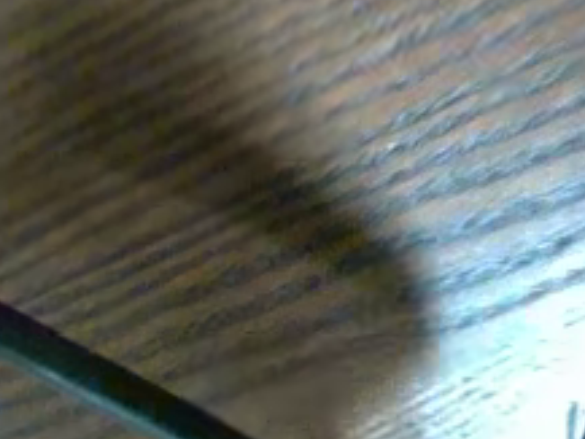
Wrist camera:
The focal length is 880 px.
> What's the z-distance of the point at 93,176 from the camera?
[a] 54mm [b] 111mm
b
> How far do you reckon the point at 303,254 is from the point at 262,311 in millimetres?
9mm.
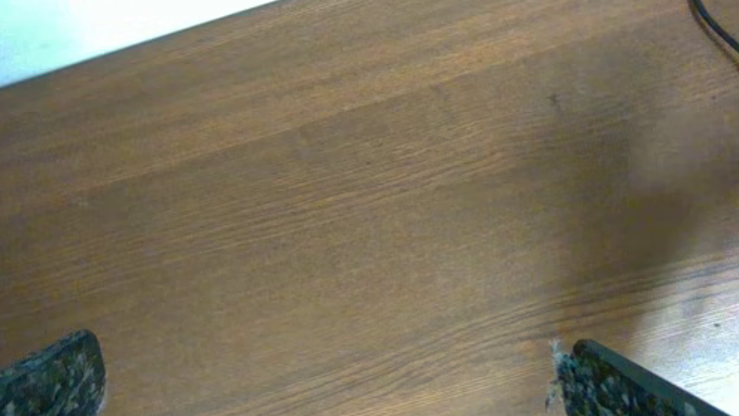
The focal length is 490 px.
> What's the z-distance of the point at 623,330 from the camera?
[a] 221mm [b] 946mm [c] 457mm
c
> How far do you reckon the point at 32,66 is from the point at 678,215?
[a] 687mm [b] 1259mm
a
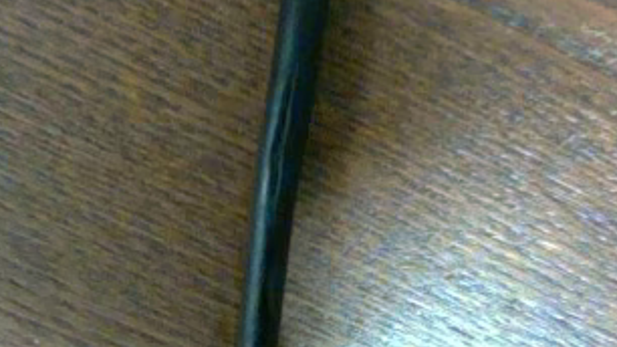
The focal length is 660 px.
> What's the z-distance of the point at 539,194 from the camera?
[a] 51mm [b] 89mm
b
> How far do you reckon the point at 29,120 is from the point at 412,255?
[a] 34mm [b] 54mm
b
